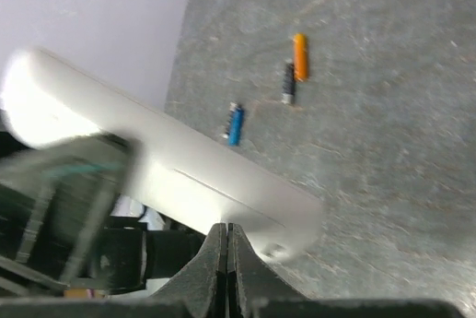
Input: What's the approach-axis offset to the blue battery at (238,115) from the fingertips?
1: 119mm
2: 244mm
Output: 2: 244mm
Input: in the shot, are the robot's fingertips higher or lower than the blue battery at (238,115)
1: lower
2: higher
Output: 1: lower
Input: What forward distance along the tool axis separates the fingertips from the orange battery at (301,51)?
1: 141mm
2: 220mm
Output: 2: 220mm
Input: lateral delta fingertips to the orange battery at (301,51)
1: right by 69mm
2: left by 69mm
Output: 1: right by 69mm
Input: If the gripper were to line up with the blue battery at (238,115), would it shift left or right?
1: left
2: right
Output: 2: right
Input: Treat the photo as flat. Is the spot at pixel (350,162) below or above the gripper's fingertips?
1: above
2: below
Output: 1: above
